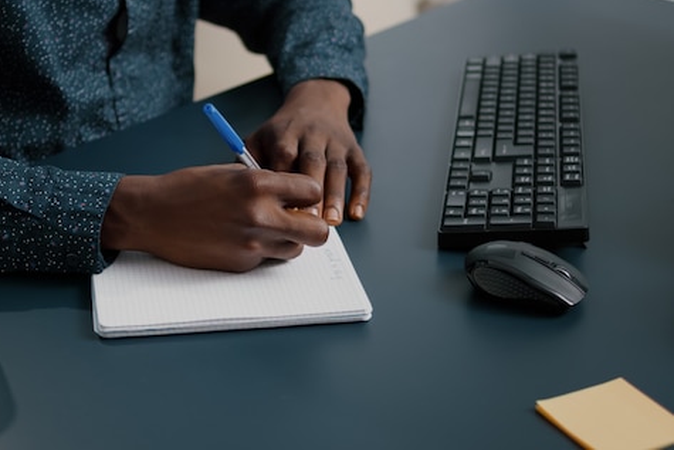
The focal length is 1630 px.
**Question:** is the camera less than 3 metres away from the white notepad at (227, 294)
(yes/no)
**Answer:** yes

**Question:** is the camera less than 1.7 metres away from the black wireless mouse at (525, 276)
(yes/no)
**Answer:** yes

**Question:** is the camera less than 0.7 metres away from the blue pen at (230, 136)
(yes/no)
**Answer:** no

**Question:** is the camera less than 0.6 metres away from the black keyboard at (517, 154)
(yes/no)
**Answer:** no

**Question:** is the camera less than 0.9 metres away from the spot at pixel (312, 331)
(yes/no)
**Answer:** no

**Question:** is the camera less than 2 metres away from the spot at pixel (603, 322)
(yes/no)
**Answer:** yes

